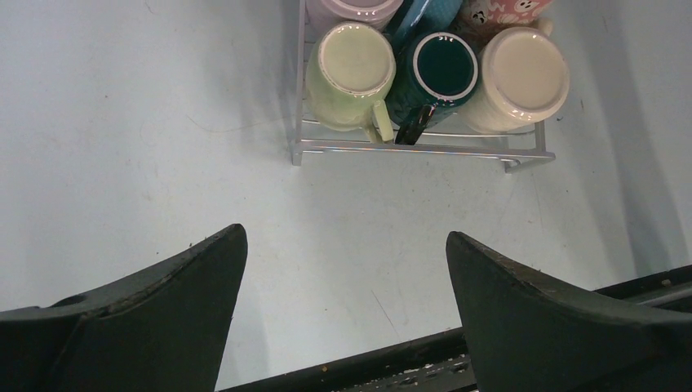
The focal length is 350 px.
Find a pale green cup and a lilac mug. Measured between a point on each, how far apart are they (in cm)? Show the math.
Pale green cup: pixel (352, 67), depth ≈ 32.6 cm
Lilac mug: pixel (323, 18), depth ≈ 35.5 cm
Difference in the image plane ≈ 6.7 cm
Depth difference = 35.5 - 32.6 = 2.9 cm
Straight-line distance = √(difference in the image plane² + depth difference²) = √(6.7² + 2.9²) = 7.3 cm
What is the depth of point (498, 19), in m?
0.377
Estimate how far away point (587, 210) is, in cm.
50.8
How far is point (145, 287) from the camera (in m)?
0.084
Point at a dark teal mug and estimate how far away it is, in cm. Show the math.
Location: (436, 81)
Edges: (400, 53), (449, 115)
Size in the image = √((449 - 400)² + (115 - 53)²) = 79 px
Actual size ≈ 7.9 cm
Depth = focal length × actual size / size in the image = 350 × 7.9 / 79 = 35.0 cm
